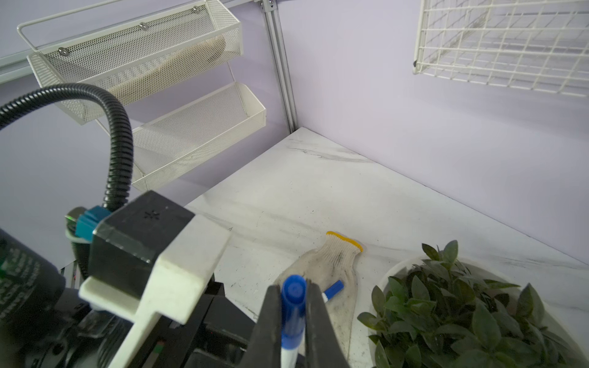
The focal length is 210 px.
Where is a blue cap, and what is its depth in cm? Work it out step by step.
Position in the image: (295, 284)
Edge pixels: (292, 349), (294, 275)
Apparent size = √((294 - 292)² + (349 - 275)²) = 74 px
True size ≈ 3.4 cm
Distance = focal length · true size / apparent size = 210 · 3.4 / 74 = 9.6 cm
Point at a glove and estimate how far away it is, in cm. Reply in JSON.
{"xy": [326, 265], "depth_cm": 39.1}
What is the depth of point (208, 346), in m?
0.131
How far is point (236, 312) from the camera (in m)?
0.141
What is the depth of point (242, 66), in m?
0.586
